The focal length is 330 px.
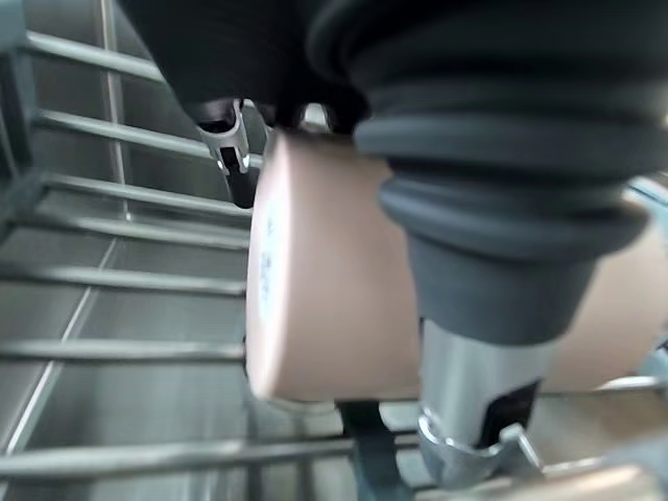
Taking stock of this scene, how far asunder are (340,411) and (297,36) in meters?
0.11

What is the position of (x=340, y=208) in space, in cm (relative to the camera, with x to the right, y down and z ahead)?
(0.0, -1.6, 8.5)

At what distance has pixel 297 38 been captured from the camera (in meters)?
0.07

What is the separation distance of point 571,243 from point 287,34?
6.2cm

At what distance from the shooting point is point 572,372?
10.5cm

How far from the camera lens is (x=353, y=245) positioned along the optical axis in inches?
3.27

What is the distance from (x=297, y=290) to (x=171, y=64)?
59 millimetres

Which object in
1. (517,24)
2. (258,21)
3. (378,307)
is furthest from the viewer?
(378,307)

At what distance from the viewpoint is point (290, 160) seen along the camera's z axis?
0.09 m

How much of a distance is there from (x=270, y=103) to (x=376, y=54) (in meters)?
0.05

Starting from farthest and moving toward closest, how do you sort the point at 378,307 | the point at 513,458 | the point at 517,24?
the point at 513,458 → the point at 378,307 → the point at 517,24

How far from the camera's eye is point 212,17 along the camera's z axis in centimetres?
6.0

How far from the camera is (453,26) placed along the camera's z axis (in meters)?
0.04

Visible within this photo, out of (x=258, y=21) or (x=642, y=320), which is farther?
(x=642, y=320)

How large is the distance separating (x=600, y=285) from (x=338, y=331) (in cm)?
8.0

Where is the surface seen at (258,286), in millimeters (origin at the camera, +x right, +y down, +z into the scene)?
(-28, 6, 108)

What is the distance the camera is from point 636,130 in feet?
0.13

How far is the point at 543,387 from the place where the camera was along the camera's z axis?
10.4cm

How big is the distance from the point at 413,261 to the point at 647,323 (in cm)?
9.4

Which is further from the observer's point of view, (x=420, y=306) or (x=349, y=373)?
(x=349, y=373)

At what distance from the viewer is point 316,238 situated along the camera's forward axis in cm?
8.2

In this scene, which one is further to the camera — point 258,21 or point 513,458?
point 513,458

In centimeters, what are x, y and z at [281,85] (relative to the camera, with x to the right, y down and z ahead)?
(-1.5, -4.5, 8.0)
